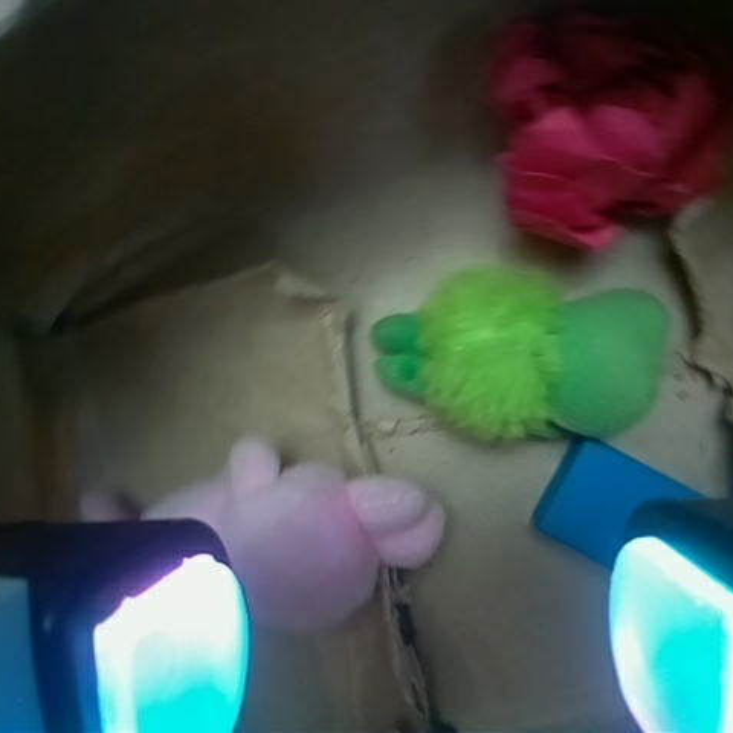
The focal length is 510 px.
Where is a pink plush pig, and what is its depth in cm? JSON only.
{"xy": [309, 533], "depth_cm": 11.1}
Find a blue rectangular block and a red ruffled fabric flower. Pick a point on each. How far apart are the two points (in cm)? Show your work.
Blue rectangular block: pixel (600, 484), depth ≈ 12.4 cm
Red ruffled fabric flower: pixel (617, 107), depth ≈ 9.4 cm
Gap across the image ≈ 7.9 cm
Depth gap = 12.4 - 9.4 = 3.0 cm
Distance = sqrt(gap across the image^2 + depth gap^2) = sqrt(7.9^2 + 3.0^2) = 8.5 cm
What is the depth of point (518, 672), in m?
0.133
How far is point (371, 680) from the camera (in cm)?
13.2
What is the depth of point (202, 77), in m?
0.101
